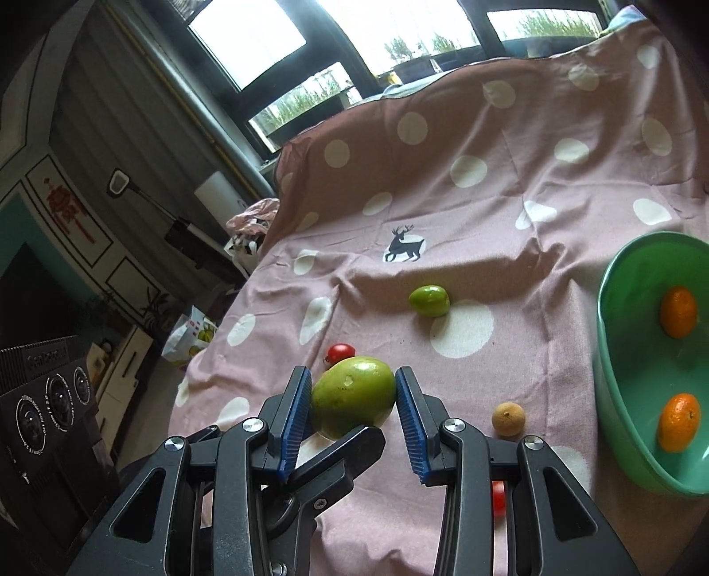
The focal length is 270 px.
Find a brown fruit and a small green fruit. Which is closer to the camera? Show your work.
Brown fruit: at (508, 417), depth ≈ 16.2 cm
Small green fruit: at (429, 301), depth ≈ 27.8 cm
Depths: 16.2 < 27.8
Closer to the camera: brown fruit
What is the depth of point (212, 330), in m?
1.034
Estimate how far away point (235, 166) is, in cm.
105.7
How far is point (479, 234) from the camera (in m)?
0.331
